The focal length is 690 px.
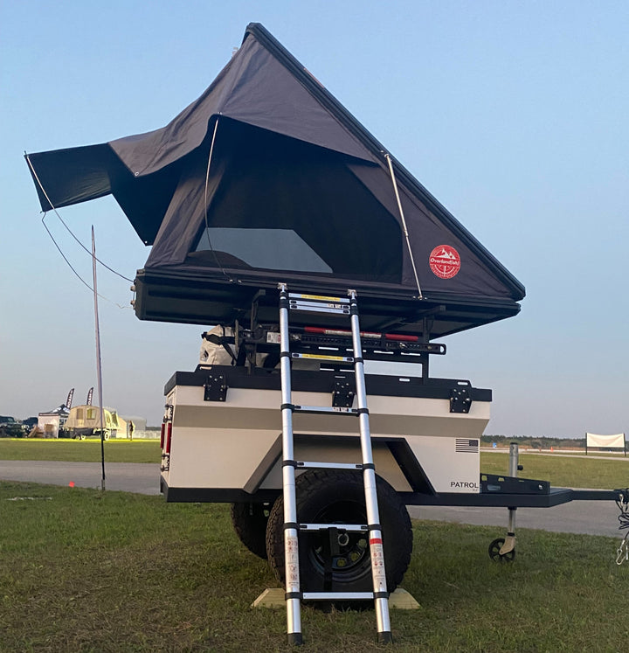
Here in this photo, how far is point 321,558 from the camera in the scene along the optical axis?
14.5 feet

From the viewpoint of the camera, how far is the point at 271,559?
4.26 m

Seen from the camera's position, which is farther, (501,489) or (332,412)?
(501,489)

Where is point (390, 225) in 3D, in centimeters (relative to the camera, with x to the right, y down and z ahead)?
(63, -83, 564)

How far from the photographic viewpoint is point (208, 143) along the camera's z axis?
5.26m

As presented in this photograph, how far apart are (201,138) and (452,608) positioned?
376 cm

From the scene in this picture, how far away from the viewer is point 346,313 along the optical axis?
5051 mm

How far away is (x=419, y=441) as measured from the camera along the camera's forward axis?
5152 millimetres

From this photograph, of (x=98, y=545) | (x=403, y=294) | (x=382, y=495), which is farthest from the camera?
(x=98, y=545)

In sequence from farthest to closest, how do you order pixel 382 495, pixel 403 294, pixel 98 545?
pixel 98 545 → pixel 403 294 → pixel 382 495

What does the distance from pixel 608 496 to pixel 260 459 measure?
11.2 feet

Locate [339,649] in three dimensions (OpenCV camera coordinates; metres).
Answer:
(0.13, 1.74, 3.70)

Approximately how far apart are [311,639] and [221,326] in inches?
147

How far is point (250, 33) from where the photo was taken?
5.56 meters

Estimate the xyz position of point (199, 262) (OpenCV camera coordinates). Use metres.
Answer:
(-0.85, -0.47, 5.05)

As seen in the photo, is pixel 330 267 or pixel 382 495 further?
pixel 330 267

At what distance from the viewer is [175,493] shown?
474 centimetres

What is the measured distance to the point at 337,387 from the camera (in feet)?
16.1

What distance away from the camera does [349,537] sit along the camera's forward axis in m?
4.58

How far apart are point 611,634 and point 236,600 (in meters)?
2.41

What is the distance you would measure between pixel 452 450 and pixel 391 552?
43.0 inches

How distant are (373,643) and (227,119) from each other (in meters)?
3.67

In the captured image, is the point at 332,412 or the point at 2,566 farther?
the point at 2,566
